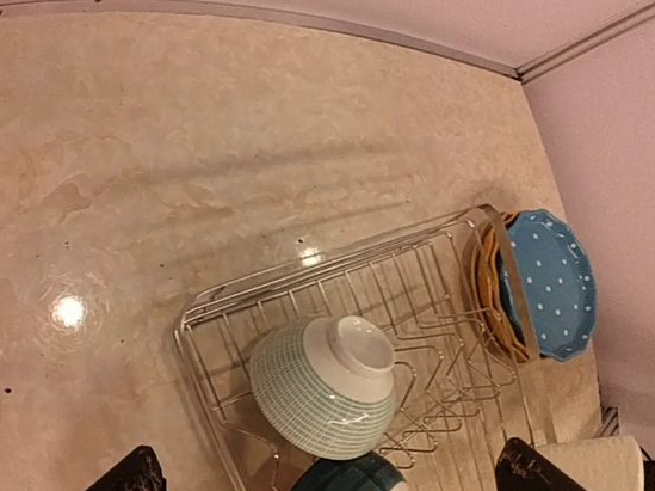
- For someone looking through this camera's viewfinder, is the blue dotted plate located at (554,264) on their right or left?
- right
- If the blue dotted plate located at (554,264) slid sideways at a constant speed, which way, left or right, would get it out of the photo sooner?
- right
